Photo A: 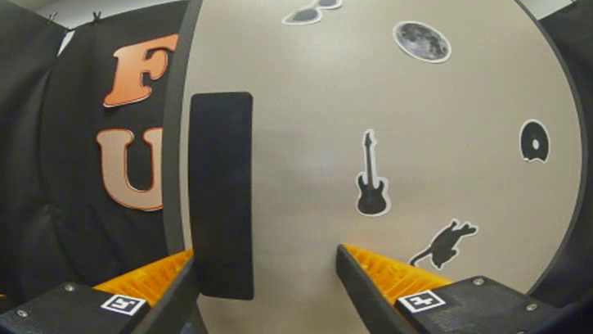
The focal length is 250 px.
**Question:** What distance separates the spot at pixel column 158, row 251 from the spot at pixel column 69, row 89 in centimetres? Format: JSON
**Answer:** {"estimate_cm": 66.2}

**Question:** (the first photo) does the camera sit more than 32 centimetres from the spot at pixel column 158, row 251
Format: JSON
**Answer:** {"estimate": true}

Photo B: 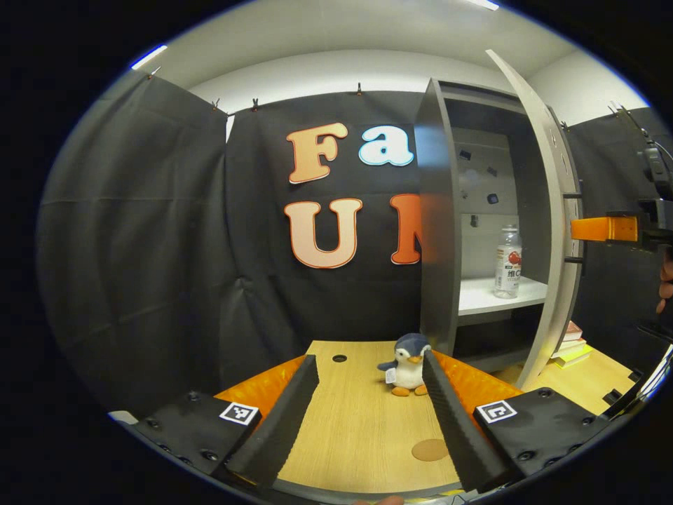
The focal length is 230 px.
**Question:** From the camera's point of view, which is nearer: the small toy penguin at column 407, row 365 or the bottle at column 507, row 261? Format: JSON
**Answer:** {"estimate": "bottle"}

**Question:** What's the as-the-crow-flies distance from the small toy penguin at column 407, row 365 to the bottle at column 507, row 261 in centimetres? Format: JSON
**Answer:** {"estimate_cm": 40.7}

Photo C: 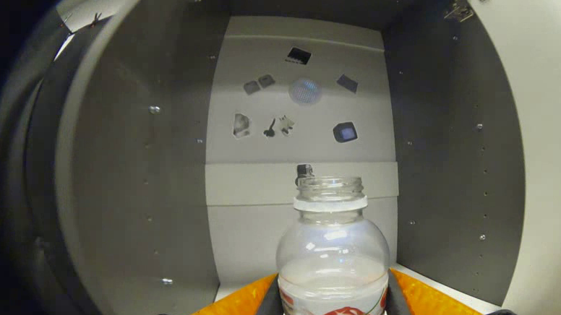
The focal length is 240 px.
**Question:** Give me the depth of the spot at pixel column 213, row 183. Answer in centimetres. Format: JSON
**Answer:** {"estimate_cm": 38.0}

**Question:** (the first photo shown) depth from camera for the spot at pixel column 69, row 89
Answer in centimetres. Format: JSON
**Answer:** {"estimate_cm": 46.4}

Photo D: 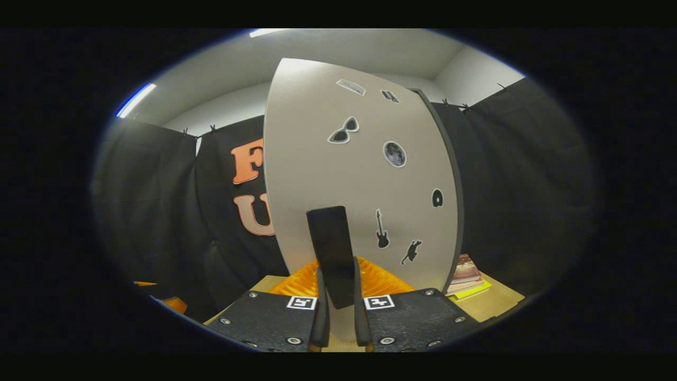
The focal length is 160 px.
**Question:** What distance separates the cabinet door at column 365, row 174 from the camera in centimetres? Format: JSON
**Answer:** {"estimate_cm": 16.6}

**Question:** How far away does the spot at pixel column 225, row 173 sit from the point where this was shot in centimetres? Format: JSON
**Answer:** {"estimate_cm": 76.6}

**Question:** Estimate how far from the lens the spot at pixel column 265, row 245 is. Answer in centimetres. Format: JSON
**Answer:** {"estimate_cm": 90.9}

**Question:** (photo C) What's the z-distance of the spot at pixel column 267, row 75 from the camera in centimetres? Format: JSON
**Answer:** {"estimate_cm": 43.6}

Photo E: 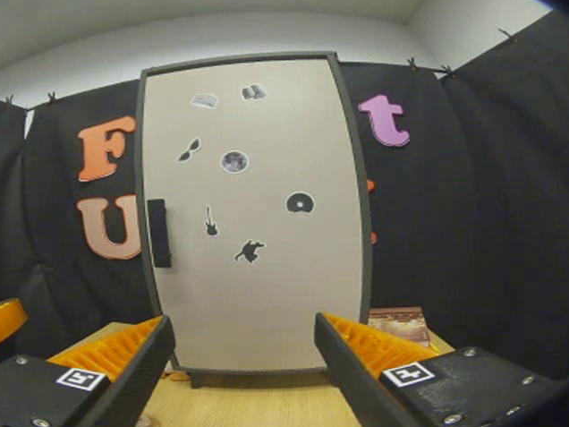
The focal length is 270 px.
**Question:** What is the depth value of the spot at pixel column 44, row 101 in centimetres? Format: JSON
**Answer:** {"estimate_cm": 77.3}

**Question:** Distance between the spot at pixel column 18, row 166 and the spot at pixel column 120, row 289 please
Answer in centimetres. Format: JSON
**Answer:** {"estimate_cm": 84.1}

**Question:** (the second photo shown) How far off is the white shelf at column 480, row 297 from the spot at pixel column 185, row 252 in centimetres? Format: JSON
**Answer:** {"estimate_cm": 95.6}

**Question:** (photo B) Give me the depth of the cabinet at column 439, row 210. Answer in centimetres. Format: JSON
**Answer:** {"estimate_cm": 49.3}

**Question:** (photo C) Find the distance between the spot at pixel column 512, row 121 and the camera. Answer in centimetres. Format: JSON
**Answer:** {"estimate_cm": 15.9}

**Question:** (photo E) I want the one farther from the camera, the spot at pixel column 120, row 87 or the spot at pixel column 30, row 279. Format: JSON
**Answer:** {"estimate": "spot at pixel column 120, row 87"}

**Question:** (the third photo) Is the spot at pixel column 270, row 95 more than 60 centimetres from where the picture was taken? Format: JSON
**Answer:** {"estimate": false}

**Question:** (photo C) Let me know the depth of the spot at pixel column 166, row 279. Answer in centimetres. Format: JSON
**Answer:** {"estimate_cm": 17.5}

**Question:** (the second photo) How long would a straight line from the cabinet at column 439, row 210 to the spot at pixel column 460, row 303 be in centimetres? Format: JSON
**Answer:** {"estimate_cm": 25.7}

